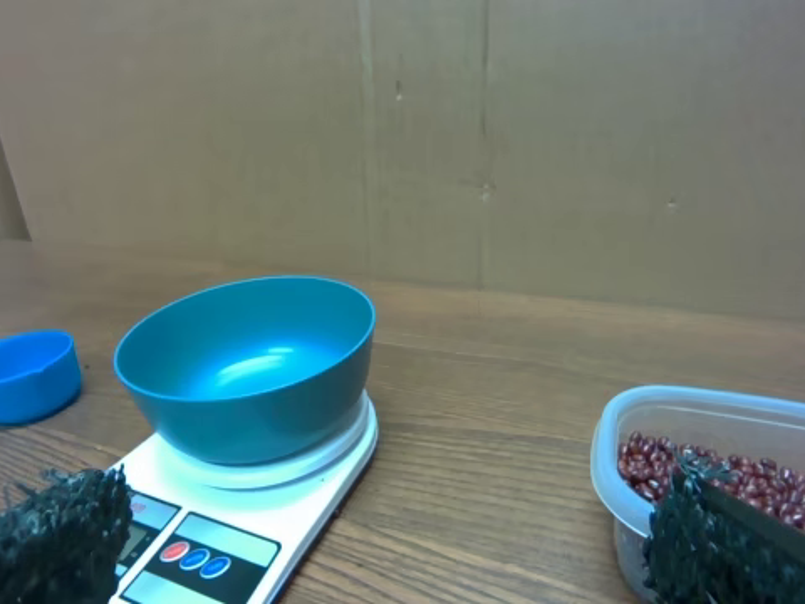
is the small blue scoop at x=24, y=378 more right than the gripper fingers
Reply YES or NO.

NO

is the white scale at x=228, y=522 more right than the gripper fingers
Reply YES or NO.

NO

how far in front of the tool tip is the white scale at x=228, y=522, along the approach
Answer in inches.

6.2 in

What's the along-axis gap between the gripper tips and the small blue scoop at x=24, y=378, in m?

0.287 m

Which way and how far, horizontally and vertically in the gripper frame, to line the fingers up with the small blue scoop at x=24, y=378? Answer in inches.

left 11.7 in, down 6.4 in

